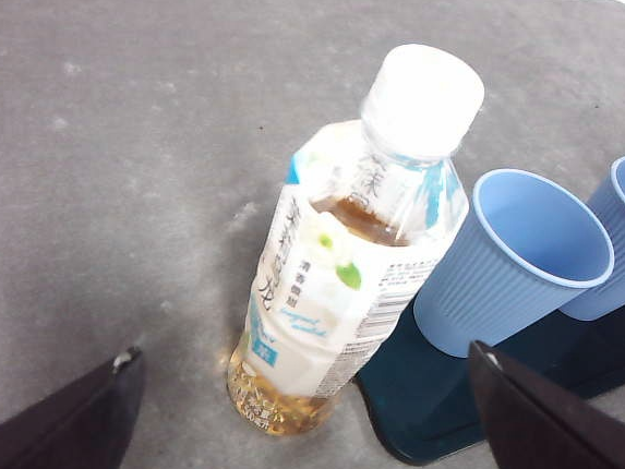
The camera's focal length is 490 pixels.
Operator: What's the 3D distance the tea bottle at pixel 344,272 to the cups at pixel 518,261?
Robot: 12.6 centimetres
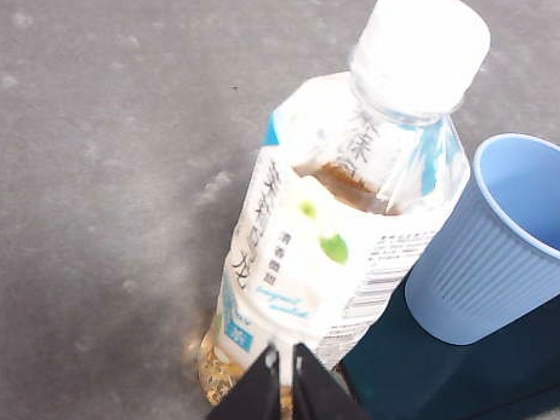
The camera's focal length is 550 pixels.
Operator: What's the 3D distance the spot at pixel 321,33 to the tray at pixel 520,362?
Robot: 33.4 centimetres
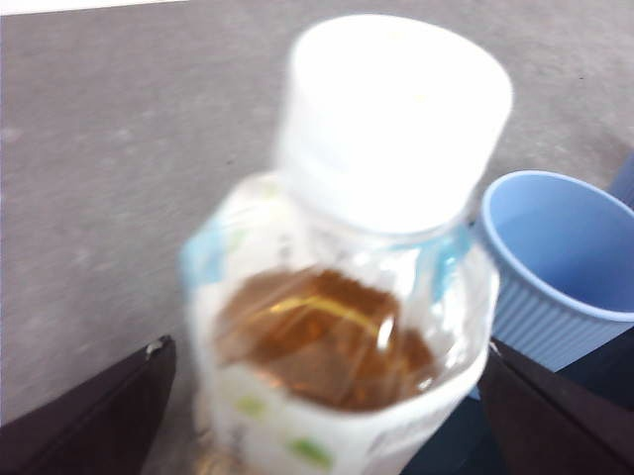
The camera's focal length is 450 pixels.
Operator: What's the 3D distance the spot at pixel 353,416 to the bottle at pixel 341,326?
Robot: 1.5 centimetres
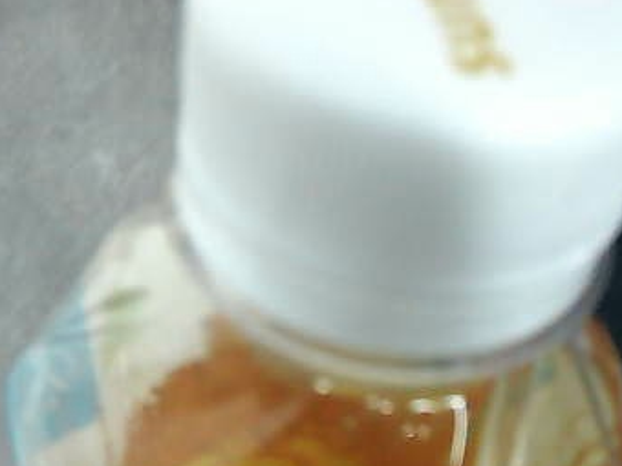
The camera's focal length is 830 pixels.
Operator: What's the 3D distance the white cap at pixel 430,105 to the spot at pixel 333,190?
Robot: 3.2 centimetres
